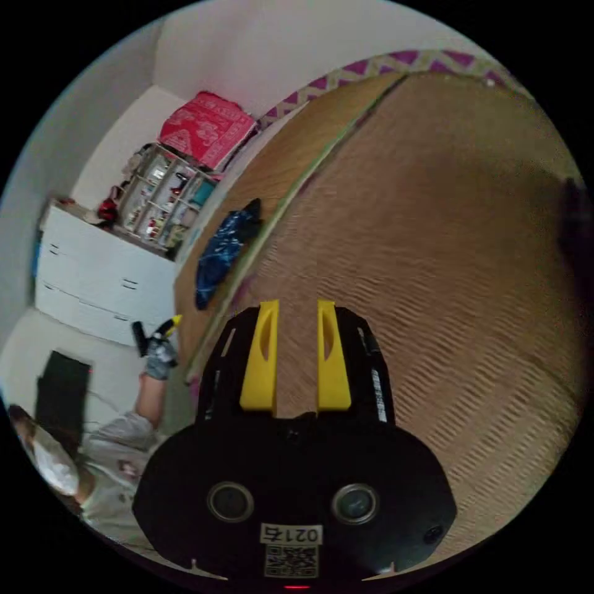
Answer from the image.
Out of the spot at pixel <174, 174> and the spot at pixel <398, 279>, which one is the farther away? The spot at pixel <174, 174>
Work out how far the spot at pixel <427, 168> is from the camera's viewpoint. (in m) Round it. 0.18 meters
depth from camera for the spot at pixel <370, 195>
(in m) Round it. 0.23 meters
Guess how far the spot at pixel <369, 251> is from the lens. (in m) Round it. 0.21 meters
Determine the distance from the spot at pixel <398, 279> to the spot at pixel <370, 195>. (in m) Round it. 0.15 meters
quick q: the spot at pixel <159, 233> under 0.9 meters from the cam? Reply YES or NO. NO
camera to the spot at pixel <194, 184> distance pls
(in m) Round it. 1.84 meters
